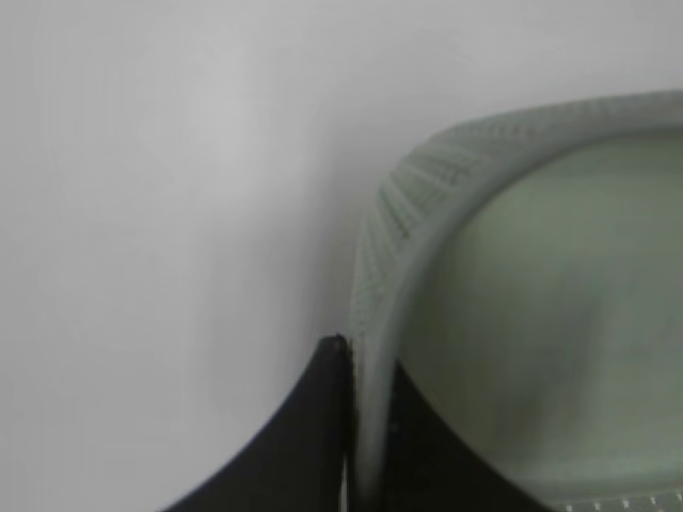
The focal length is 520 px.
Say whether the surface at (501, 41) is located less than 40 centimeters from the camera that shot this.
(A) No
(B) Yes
B
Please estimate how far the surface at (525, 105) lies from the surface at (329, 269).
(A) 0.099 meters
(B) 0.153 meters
A
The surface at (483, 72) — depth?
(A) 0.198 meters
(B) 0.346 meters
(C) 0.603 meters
A
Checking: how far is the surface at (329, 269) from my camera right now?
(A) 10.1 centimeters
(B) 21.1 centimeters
B
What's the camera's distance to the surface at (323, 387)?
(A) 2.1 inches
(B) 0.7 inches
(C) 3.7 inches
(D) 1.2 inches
C
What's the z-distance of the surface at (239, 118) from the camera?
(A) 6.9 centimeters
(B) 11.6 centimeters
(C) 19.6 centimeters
C
